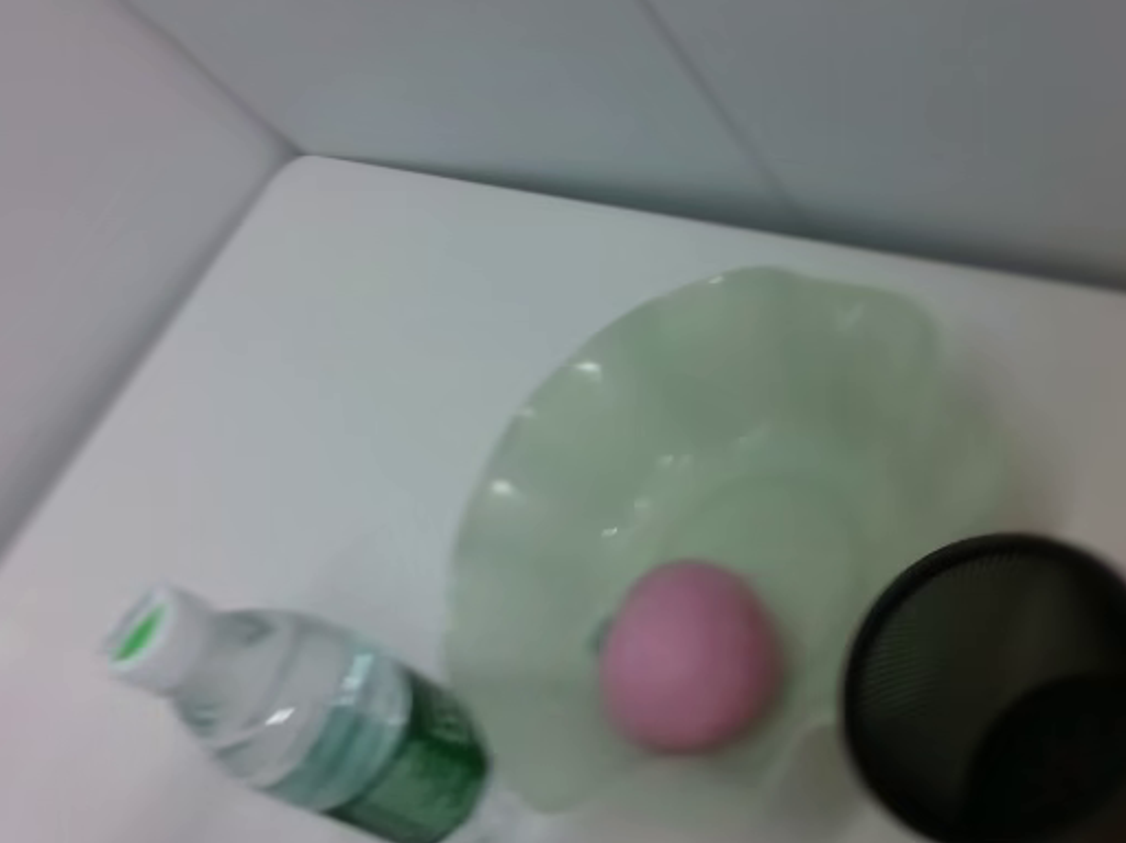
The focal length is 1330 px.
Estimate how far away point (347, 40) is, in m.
0.68
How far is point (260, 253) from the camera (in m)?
0.84
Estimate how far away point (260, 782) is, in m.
0.45
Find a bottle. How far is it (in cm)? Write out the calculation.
Location: (314, 732)
Edge pixels: (265, 792), (332, 623)
Apparent size = sqrt((332 - 265)^2 + (792 - 623)^2) = 182 px
True size ≈ 6.0 cm
Depth = focal length * true size / apparent size = 1330 * 6.0 / 182 = 43.8 cm
